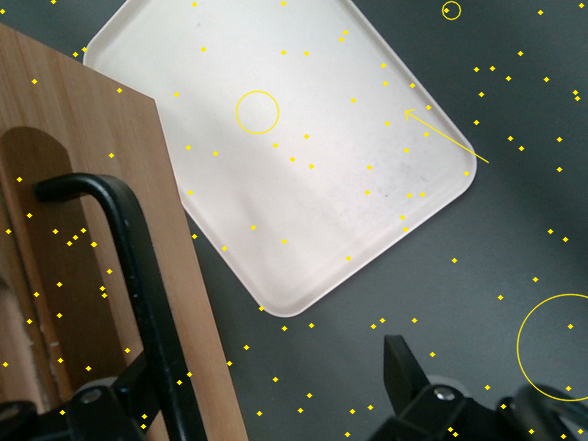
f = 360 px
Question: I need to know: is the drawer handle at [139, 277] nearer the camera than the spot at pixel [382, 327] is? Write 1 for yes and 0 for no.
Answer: 1

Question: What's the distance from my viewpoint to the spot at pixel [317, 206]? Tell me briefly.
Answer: 376 mm from the camera.

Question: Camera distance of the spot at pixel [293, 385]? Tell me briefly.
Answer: Roughly 403 mm.

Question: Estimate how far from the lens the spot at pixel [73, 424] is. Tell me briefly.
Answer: About 88 mm.

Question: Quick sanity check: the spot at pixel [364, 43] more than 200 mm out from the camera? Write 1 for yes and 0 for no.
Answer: 1

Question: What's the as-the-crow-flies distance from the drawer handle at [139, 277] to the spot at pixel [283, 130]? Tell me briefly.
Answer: Close to 285 mm.

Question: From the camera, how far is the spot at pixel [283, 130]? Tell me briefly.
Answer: Its depth is about 374 mm.

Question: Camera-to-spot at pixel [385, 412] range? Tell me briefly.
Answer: The depth is 387 mm.

